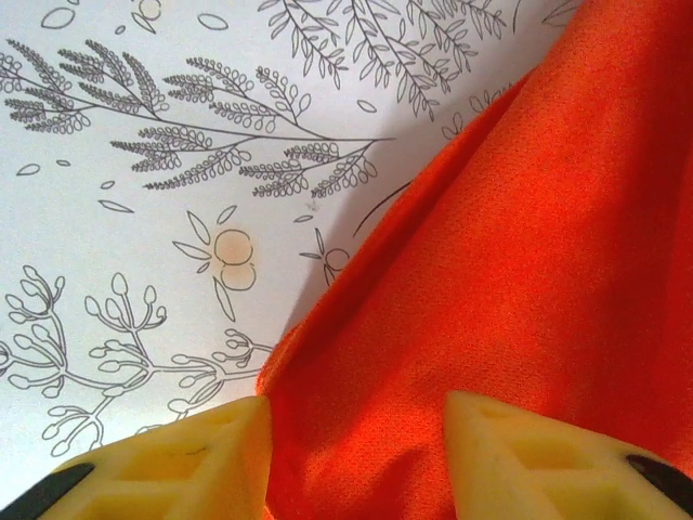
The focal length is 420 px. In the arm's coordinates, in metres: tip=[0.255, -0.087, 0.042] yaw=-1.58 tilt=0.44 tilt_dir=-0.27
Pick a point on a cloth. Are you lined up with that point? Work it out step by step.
Cloth: pixel (523, 278)
Where the gripper would land: (352, 397)
Gap right in the image: about 0.046 m
Gap up in the image: about 0.028 m
Image right, in the arm's axes = (cos(yaw), sin(yaw)) = (cos(-1.58), sin(-1.58)) = (-0.009, -1.000)
Image up, in the arm's axes = (-sin(yaw), cos(yaw)) = (1.000, -0.009)
Move = gap right * image right + gap up * image up = 0.046 * (-0.009, -1.000) + 0.028 * (1.000, -0.009) = (0.028, -0.046) m
Target = tip + move = (0.255, -0.087) + (0.028, -0.046) = (0.283, -0.133) m
Distance to move = sqrt(0.028^2 + (-0.046)^2) = 0.054 m
Lined up (within 0.02 m)? 0.054 >= 0.02, so no
